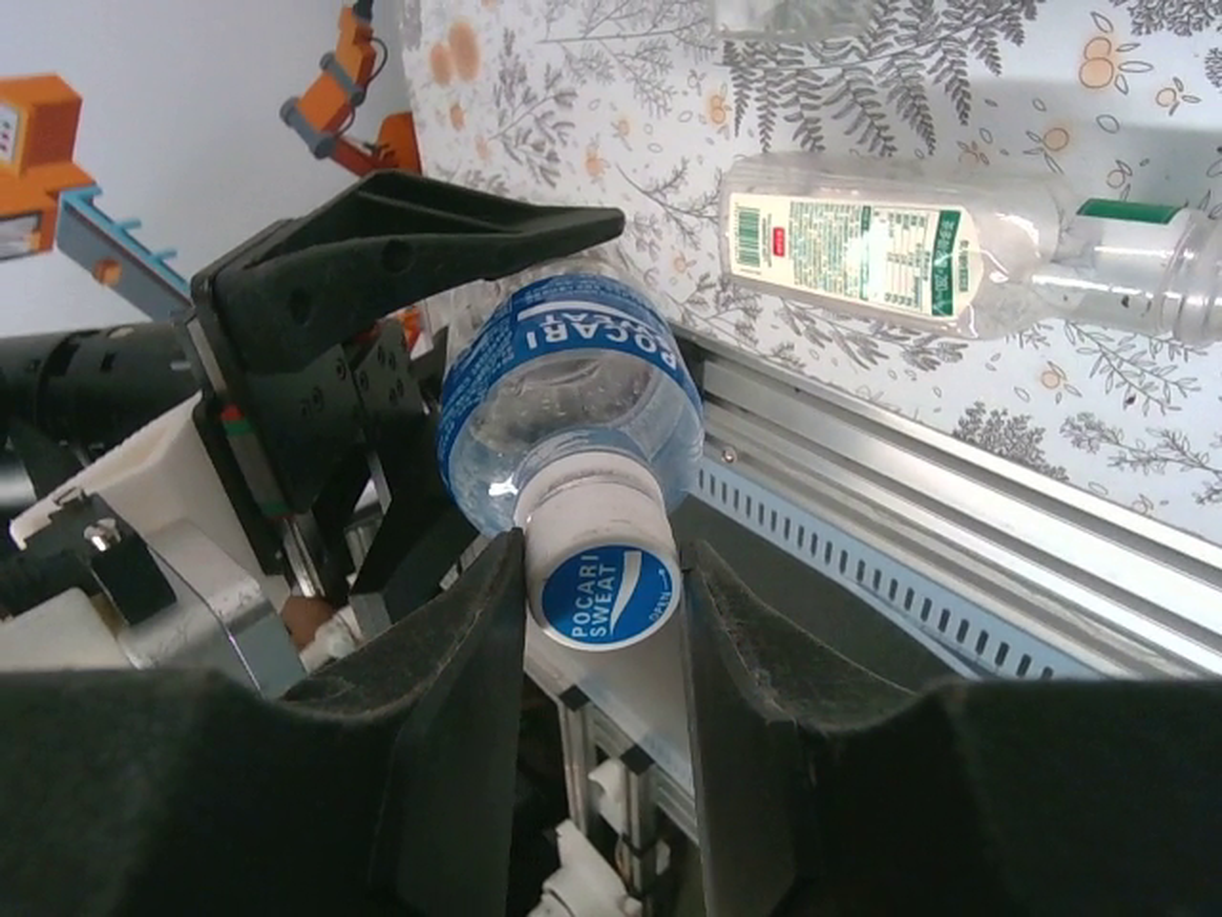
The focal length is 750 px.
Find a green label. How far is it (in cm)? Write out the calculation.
Location: (948, 224)
Edges: (941, 316), (947, 211)
Size in pixels = sqrt((947 - 941)**2 + (316 - 211)**2) = 105 px
Physical size ~ 3.8 cm
Distance = focal length * physical size / size in pixels = 750 * 3.8 / 105 = 27.1 cm
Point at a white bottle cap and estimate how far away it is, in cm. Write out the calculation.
Location: (604, 577)
Edges: (583, 453), (613, 647)
Size in pixels = sqrt((613 - 583)**2 + (647 - 453)**2) = 196 px
Physical size ~ 3.8 cm
Distance = focal length * physical size / size in pixels = 750 * 3.8 / 196 = 14.5 cm
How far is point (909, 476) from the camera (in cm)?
39.7
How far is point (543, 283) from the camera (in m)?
0.19
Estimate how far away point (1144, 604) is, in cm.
32.7
